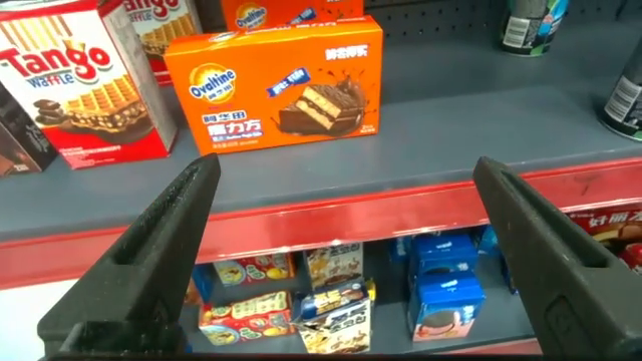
1. The orange box at 277,85 length?
0.171 m
2. Camera distance of the orange box at 277,85?
0.276 m
3. Can the hand, opened 0.07 m, get around the orange box at 277,85?
no
